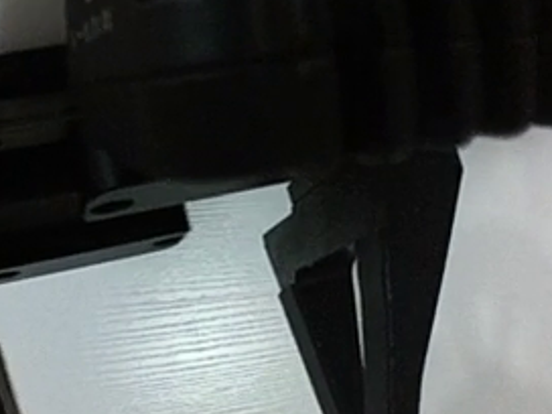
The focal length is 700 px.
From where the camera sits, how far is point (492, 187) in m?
0.524

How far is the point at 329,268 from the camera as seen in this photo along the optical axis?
163mm

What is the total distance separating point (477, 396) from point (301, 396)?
11.3 cm

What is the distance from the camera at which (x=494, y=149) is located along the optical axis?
0.550 m

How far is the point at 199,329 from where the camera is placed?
1.386 ft

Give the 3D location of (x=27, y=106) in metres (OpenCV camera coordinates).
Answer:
(-0.039, -0.016, 0.105)

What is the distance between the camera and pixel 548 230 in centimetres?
50.6

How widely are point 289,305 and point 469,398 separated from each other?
0.955 feet

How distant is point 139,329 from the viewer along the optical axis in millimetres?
417

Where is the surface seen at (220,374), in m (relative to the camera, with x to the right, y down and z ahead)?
(-0.033, 0.100, 0.407)

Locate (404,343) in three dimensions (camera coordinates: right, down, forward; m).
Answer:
(0.024, 0.026, 0.128)

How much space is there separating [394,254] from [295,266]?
0.134 ft

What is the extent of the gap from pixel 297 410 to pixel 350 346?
0.830ft

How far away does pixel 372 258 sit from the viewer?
0.128 meters

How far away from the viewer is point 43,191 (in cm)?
11.6

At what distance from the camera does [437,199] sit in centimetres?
12.6
